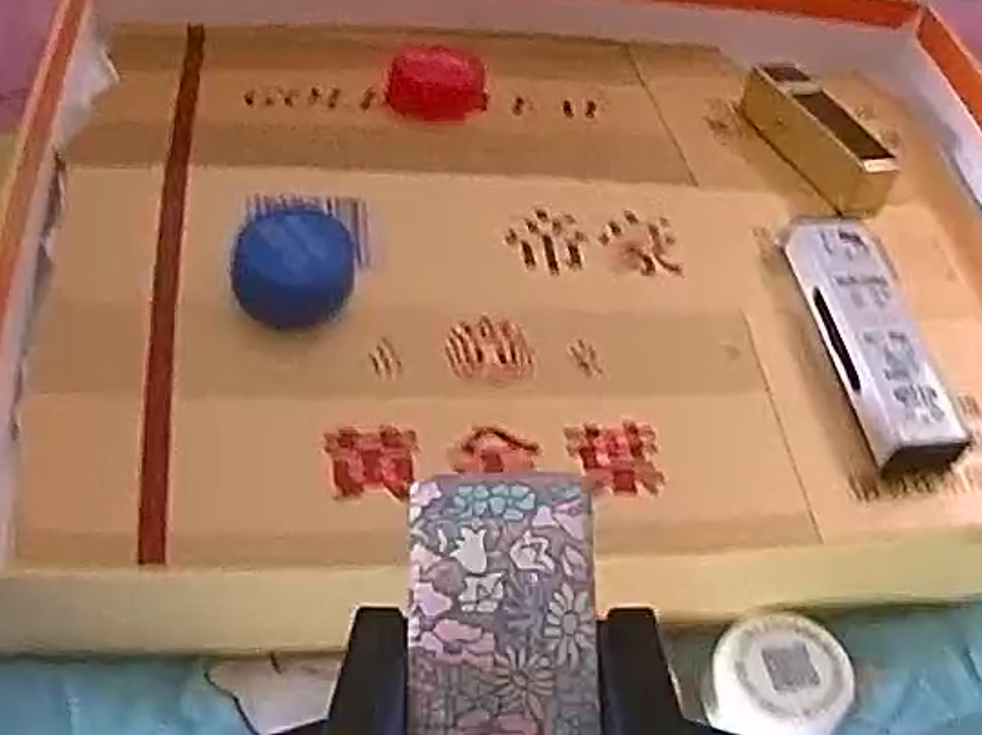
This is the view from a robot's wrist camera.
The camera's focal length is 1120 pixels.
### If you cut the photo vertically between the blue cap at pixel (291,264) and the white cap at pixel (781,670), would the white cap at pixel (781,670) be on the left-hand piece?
no

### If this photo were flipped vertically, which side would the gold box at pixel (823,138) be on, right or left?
right

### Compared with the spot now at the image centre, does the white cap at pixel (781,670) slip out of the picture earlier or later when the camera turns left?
earlier

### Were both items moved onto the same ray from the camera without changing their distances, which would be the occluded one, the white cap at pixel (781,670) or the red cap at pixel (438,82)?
the red cap

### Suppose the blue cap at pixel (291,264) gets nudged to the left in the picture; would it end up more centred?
no

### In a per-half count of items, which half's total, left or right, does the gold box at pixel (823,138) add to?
right

